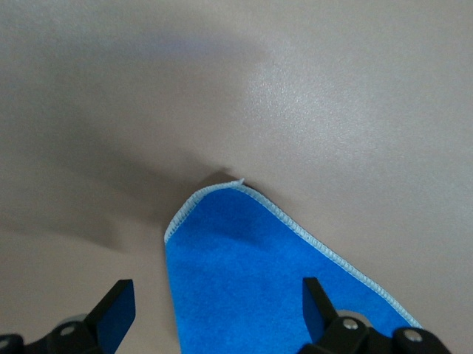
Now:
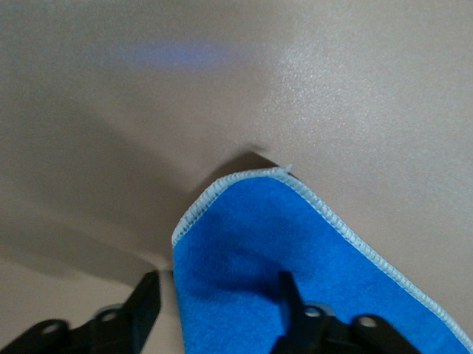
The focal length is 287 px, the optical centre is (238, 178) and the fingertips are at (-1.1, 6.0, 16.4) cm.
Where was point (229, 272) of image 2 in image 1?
[208, 262]
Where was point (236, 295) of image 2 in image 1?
[214, 279]
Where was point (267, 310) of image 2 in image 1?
[239, 292]
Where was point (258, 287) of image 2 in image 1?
[232, 274]
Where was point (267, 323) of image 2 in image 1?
[241, 302]
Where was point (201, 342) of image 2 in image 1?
[188, 315]
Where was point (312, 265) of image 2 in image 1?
[273, 256]
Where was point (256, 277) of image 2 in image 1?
[229, 266]
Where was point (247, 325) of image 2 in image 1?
[224, 303]
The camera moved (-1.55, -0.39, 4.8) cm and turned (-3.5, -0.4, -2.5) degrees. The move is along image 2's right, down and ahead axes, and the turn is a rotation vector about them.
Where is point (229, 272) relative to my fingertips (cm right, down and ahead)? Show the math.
Match in image 1: (208, 262)
Lens distortion: small
With the camera's turn undone = (208, 262) rotated by (3.5, 0.4, 2.5) degrees = (207, 242)
Disparity in y = 242 - 272 = -30 px
Pixels from centre = 242 - 178 = 64 px
Depth = (focal length · move down - pixels from centre · move ahead) / disparity = (287 · (-0.39) - 64 · 4.8) / (-30) = (-111.93 - 307.2) / (-30) = -419.13 / (-30) = 14.0 cm
Right of the camera = (x - centre x) · depth / focal length = (229 - 238) · 14.0 / 287 = -0.4 cm
Down from the camera = (y - centre y) · depth / focal length = (272 - 178) · 14.0 / 287 = 4.6 cm
From the fingertips = (right, down, depth) - fingertips = (-0.4, 4.6, 14.0) - (-1.1, 6.0, 16.4) = (0.7, -1.4, -2.4) cm
Between the fingers? maybe
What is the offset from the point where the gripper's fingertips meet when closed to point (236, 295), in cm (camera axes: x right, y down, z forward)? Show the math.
Match in image 1: (214, 279)
Lens distortion: small
With the camera's turn undone = (214, 279) rotated by (3.5, 0.4, 2.5) degrees = (213, 259)
Disparity in y = 259 - 295 = -36 px
Pixels from centre = 259 - 178 = 81 px
Depth = (focal length · move down - pixels from centre · move ahead) / disparity = (287 · (-0.39) - 81 · 4.8) / (-36) = (-111.93 - 388.8) / (-36) = -500.73 / (-36) = 13.9 cm
Right of the camera = (x - centre x) · depth / focal length = (236 - 238) · 13.9 / 287 = -0.1 cm
Down from the camera = (y - centre y) · depth / focal length = (295 - 178) · 13.9 / 287 = 5.7 cm
From the fingertips = (right, down, depth) - fingertips = (-0.1, 5.7, 13.9) - (-1.1, 6.0, 16.4) = (1.0, -0.3, -2.5) cm
Between the fingers? yes
